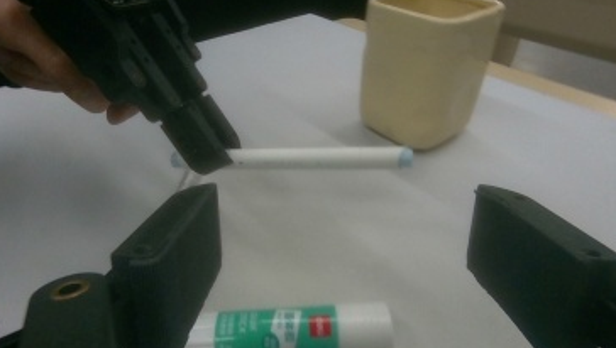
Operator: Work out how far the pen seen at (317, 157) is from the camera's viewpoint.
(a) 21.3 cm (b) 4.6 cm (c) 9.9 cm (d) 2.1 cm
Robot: a
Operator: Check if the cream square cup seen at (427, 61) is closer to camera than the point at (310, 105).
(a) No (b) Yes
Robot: b
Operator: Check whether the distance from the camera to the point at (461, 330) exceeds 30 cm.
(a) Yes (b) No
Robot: b
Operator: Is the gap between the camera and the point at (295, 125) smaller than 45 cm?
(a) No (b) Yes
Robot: b
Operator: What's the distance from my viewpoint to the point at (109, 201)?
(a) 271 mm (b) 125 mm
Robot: a
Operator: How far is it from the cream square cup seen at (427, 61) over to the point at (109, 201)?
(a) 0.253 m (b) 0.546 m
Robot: a
